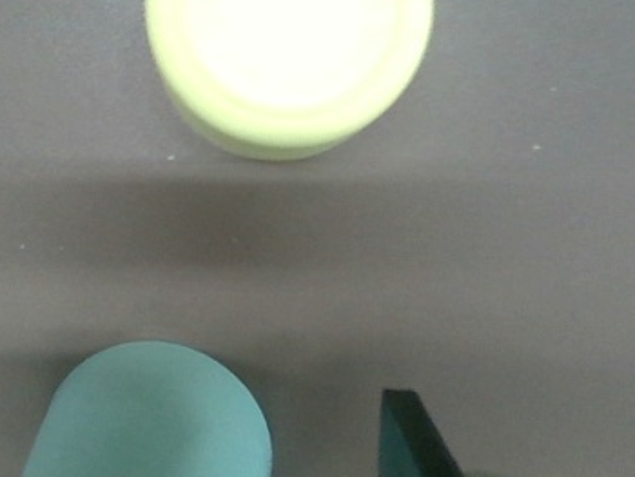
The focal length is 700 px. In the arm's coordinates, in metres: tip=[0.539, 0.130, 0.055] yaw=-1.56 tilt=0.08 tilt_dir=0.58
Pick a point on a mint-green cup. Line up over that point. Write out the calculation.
Mint-green cup: pixel (153, 456)
Where the gripper would land: (201, 329)
Gap right in the image ≈ -0.007 m
Gap up in the image ≈ -0.014 m
Image right, in the arm's axes = (cos(yaw), sin(yaw)) = (cos(-1.56), sin(-1.56)) = (0.011, -1.000)
Image up, in the arm's axes = (-sin(yaw), cos(yaw)) = (1.000, 0.011)
Move = gap right × image right + gap up × image up = -0.007 × (0.011, -1.000) + (-0.014) × (1.000, 0.011) = (-0.014, 0.007) m
Target = tip + move = (0.539, 0.130) + (-0.014, 0.007) = (0.525, 0.137) m
Length of the move = √((-0.014)² + 0.007²) = 0.016 m
Lined up before moving (within 0.02 m)? 0.016 < 0.02, so yes
